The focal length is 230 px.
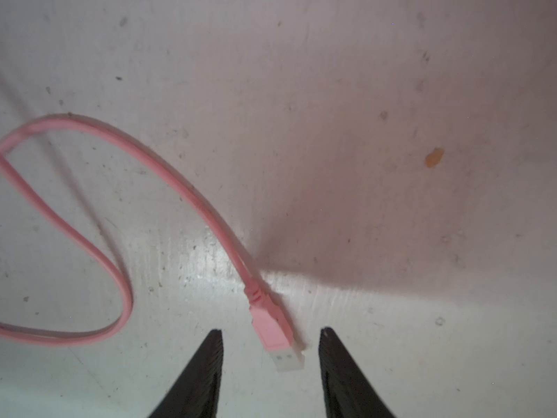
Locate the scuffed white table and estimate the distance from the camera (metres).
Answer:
[421,253], 0.109 metres

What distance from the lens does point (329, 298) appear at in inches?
4.66

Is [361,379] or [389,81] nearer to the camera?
[361,379]

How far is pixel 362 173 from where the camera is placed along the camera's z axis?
100mm

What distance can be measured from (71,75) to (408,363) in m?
0.204

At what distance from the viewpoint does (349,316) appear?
12.1 centimetres

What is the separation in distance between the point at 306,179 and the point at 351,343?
0.281 ft

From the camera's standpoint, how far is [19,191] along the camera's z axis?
0.109 metres

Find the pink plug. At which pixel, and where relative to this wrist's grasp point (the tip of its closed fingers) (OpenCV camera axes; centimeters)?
(267, 328), offset (-0.2, 0.8, 2.7)

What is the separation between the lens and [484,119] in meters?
0.092

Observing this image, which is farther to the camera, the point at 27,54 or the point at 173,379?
the point at 173,379

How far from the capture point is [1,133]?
10.2 centimetres

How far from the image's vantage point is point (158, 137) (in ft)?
0.326

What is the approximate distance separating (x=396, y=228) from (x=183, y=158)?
99mm

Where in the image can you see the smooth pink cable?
(59, 122)

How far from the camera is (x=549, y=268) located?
0.356 feet

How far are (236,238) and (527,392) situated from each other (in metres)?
0.171

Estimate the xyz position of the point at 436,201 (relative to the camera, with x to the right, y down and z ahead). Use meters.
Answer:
(0.067, -0.003, 0.102)

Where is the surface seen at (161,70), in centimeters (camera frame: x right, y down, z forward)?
(-4.7, -5.2, 9.2)

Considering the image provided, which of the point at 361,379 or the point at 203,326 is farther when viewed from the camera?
the point at 203,326
